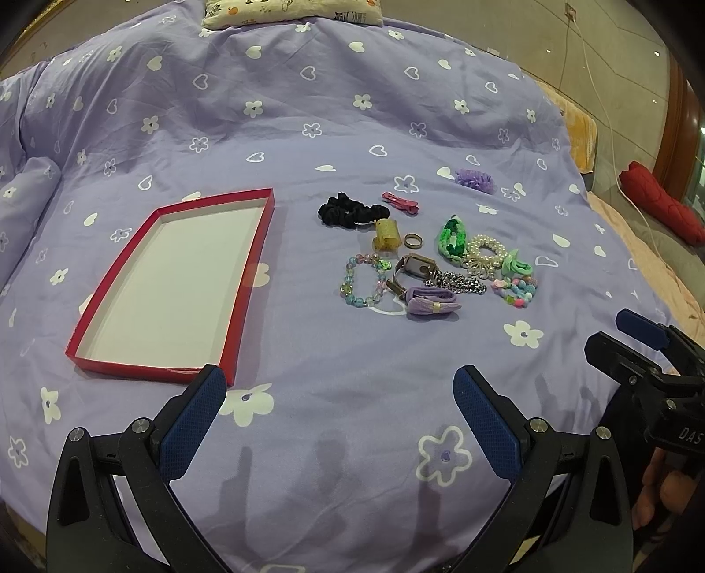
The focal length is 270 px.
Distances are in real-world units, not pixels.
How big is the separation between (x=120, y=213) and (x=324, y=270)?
420 mm

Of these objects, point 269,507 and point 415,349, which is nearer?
point 269,507

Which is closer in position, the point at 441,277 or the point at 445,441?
the point at 445,441

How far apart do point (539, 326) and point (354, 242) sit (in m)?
0.23

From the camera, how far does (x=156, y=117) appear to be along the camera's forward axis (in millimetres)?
398

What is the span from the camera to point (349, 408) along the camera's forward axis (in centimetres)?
16.4

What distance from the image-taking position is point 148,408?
0.15 meters

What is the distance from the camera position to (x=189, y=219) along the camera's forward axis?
1.206 ft

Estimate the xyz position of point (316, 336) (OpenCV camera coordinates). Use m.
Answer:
(-0.019, 0.038, 0.223)

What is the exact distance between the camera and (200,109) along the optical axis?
424 mm

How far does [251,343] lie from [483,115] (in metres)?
0.71

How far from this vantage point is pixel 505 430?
6.3cm

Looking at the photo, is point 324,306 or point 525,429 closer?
point 525,429

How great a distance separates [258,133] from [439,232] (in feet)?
1.38

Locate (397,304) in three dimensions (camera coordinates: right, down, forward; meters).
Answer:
(0.054, 0.013, 0.250)

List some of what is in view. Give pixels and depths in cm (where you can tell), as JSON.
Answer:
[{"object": "shallow red tray", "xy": [257, 246], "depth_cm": 28.8}, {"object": "red cushion", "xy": [661, 204]}, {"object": "purple flower scrunchie", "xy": [473, 178], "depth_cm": 41.7}]

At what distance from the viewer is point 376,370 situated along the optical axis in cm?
18.6

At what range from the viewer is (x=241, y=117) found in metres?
0.46
